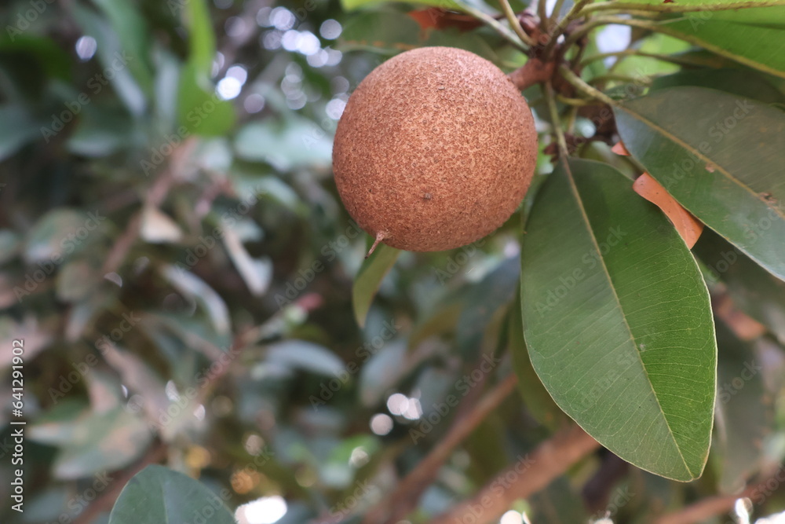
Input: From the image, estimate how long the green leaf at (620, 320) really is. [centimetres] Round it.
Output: approximately 10 centimeters
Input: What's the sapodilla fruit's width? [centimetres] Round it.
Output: approximately 6 centimeters
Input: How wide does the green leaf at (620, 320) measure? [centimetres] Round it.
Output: approximately 5 centimeters
